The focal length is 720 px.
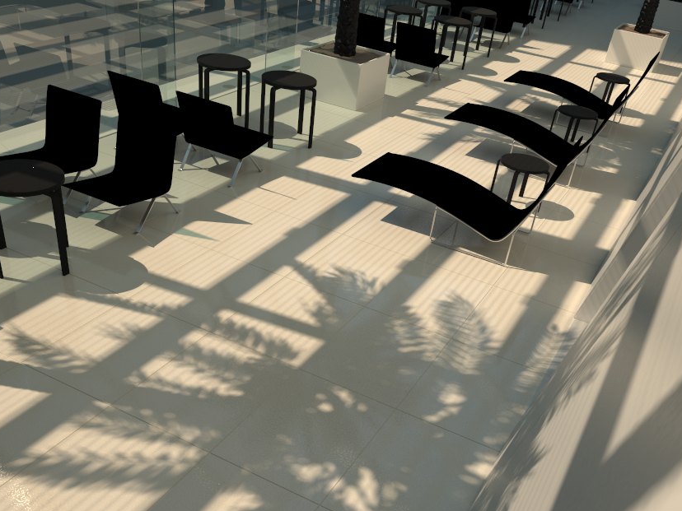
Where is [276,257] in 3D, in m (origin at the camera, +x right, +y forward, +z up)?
(-0.61, 6.93, -0.03)

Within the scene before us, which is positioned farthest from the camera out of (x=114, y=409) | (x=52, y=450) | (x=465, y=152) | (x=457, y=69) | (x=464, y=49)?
(x=464, y=49)

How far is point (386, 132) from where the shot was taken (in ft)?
34.7

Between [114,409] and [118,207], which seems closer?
[114,409]

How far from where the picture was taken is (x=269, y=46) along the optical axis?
11804mm

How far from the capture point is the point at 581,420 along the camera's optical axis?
87.8 inches

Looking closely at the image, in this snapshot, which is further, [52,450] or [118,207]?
[118,207]

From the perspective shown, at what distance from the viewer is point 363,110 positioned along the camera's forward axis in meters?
11.3

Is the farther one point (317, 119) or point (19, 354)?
point (317, 119)

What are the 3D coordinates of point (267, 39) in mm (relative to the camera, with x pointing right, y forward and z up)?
(-1120, 11778, 3207)

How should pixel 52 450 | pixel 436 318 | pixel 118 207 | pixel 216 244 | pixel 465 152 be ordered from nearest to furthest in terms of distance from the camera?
pixel 52 450 → pixel 436 318 → pixel 216 244 → pixel 118 207 → pixel 465 152

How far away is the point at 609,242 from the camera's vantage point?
8129 mm

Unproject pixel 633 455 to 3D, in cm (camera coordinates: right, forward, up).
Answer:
(56, 132, -38)

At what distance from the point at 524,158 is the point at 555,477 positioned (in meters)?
7.04

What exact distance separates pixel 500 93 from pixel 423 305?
7.65 m

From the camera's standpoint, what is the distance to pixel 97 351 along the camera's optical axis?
531 centimetres

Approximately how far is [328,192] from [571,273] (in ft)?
9.35

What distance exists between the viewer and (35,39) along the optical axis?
7.93 meters

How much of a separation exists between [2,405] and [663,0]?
21.0 meters

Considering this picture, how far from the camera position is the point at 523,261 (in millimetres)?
7469

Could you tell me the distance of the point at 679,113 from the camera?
43.7ft

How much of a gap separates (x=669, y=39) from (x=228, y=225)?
16341 millimetres

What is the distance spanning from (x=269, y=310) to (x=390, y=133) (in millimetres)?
5084
